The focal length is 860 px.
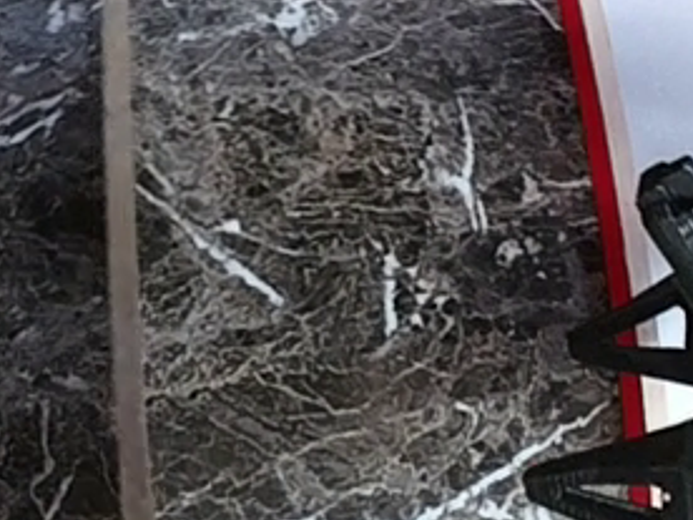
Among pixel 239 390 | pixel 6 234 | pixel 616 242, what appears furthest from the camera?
pixel 616 242

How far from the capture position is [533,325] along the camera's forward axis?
0.43 m

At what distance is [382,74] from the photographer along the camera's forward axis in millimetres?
427

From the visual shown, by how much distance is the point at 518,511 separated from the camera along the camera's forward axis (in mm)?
416

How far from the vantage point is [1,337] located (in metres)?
0.34

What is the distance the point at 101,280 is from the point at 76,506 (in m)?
0.10

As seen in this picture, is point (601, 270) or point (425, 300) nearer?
point (425, 300)

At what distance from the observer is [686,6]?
50.5cm

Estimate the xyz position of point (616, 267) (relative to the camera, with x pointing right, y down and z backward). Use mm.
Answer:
(146, 5, -452)

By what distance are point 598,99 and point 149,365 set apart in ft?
0.90

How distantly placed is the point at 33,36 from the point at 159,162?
0.273 ft

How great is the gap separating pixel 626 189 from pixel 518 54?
0.310ft

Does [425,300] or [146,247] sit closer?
[146,247]

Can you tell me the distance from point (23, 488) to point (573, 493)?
0.23m

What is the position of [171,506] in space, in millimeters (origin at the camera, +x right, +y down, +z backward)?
(-74, 107, -359)

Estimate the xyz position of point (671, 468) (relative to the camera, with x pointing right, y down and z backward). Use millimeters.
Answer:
(116, 75, -288)

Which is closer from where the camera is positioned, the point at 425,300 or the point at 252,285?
the point at 252,285

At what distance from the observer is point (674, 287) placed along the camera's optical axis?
37.8 centimetres

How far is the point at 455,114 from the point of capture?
43.8 cm

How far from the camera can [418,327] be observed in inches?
16.23

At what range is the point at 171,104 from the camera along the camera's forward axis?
387mm

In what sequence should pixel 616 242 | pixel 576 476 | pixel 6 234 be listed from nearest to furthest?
pixel 576 476
pixel 6 234
pixel 616 242

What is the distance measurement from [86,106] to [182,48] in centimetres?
5.4
